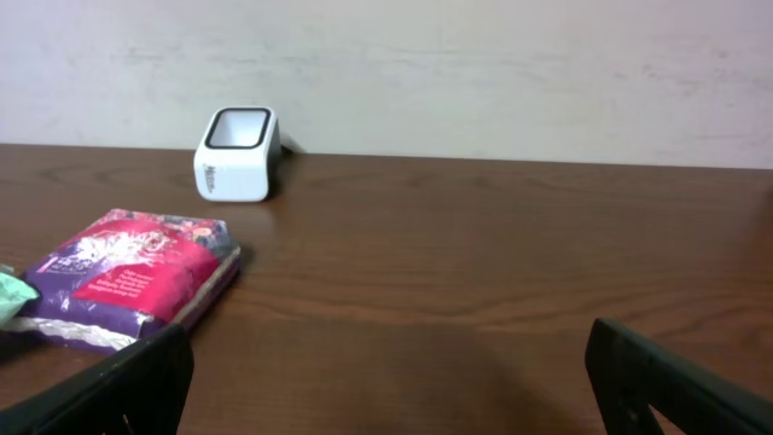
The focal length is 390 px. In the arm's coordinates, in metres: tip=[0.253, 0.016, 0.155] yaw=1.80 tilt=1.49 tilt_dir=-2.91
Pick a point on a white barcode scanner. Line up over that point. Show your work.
White barcode scanner: pixel (237, 156)
Going straight down, the gripper lands: below the picture
Error right in the picture ≈ -0.172 m
Error up in the picture ≈ 0.363 m
Picture right, in the arm's axes = (cos(yaw), sin(yaw)) = (cos(1.80), sin(1.80)) = (-0.227, 0.974)
Picture up, in the arm's axes = (-sin(yaw), cos(yaw)) = (-0.974, -0.227)
Move = error right * picture right + error up * picture up = -0.172 * (-0.227, 0.974) + 0.363 * (-0.974, -0.227) = (-0.315, -0.250) m
New position = tip + move = (0.253, 0.016) + (-0.315, -0.250) = (-0.062, -0.234) m
Length of the move = sqrt((-0.315)^2 + (-0.250)^2) = 0.402 m
Already lined up (within 0.02 m)? 0.402 >= 0.02, so no
